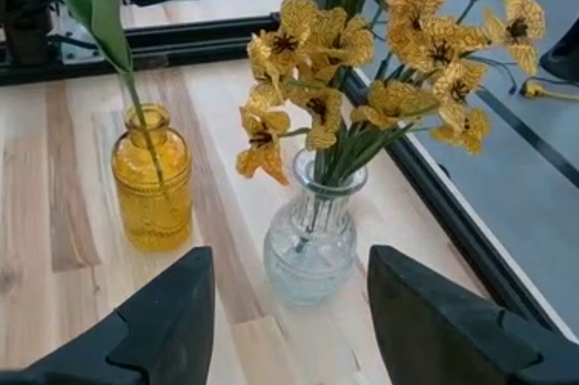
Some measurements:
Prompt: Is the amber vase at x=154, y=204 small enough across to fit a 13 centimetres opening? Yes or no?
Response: Yes

